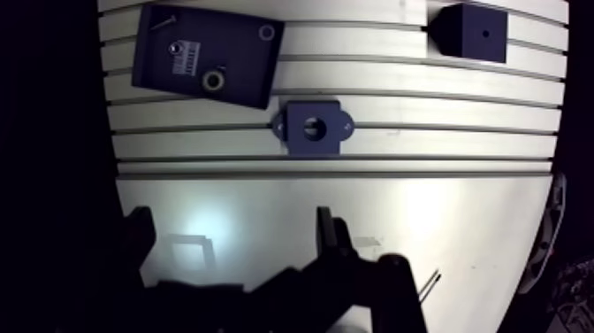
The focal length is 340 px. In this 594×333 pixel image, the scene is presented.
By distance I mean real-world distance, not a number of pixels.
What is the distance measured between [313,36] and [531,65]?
37.0 centimetres

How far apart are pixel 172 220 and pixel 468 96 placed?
52.8 cm

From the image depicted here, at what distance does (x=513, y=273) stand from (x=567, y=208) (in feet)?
4.96

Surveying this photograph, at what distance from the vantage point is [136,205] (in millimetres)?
540

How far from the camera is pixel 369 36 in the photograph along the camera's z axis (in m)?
0.45

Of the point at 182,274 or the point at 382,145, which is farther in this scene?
the point at 182,274

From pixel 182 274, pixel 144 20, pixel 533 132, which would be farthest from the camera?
pixel 182 274

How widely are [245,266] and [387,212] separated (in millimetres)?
262

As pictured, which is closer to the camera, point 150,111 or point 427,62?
point 427,62

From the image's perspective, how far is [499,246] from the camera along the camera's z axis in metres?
0.56

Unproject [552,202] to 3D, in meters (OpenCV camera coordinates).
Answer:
(0.507, 0.052, 0.519)

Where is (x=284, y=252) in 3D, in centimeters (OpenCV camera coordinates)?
(-1.6, 13.1, 56.7)

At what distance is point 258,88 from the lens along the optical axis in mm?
473

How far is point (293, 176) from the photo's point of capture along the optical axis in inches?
20.59

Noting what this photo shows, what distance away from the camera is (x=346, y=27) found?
442mm

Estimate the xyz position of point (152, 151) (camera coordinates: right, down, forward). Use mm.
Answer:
(-230, -40, 519)

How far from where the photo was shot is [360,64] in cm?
46.1

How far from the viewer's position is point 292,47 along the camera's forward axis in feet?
1.49

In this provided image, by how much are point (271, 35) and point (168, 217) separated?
338 millimetres

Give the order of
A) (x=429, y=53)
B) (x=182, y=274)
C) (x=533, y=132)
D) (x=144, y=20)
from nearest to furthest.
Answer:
(x=144, y=20)
(x=429, y=53)
(x=533, y=132)
(x=182, y=274)

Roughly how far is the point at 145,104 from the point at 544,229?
77.3 centimetres

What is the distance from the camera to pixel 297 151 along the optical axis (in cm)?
48.9
